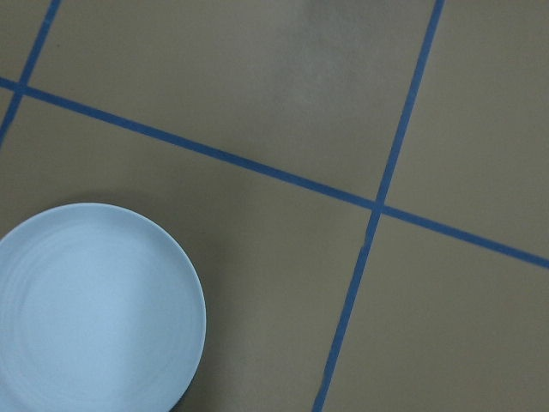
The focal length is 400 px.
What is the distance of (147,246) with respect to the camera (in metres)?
0.41

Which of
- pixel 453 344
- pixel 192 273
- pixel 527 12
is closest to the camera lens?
pixel 192 273

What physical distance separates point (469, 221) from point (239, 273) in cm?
25.9

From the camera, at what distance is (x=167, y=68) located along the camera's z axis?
17.12 inches

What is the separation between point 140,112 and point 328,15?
0.779ft

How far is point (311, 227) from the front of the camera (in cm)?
42.9

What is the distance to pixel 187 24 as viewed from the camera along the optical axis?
0.44 m

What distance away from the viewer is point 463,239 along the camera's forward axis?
0.44 m

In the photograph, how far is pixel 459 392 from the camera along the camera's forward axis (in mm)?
422

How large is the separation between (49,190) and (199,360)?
9.30 inches

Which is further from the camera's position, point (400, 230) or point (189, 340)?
point (400, 230)

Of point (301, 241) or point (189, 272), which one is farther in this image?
point (301, 241)

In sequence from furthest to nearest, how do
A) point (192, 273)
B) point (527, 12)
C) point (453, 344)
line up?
point (527, 12), point (453, 344), point (192, 273)

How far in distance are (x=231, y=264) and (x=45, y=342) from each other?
0.661 ft

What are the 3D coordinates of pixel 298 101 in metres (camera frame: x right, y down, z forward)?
(0.026, -0.114, 0.439)

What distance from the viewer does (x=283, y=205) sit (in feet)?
1.41

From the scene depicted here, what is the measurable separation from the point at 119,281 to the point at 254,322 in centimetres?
14.7

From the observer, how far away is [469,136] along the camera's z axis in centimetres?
44.7

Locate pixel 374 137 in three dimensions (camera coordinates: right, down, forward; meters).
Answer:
(0.110, -0.074, 0.440)

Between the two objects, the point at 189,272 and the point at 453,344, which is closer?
the point at 189,272

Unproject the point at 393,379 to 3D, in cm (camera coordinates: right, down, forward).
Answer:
(12.5, 18.6, 42.0)

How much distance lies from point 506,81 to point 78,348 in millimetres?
551

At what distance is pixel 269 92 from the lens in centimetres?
43.8
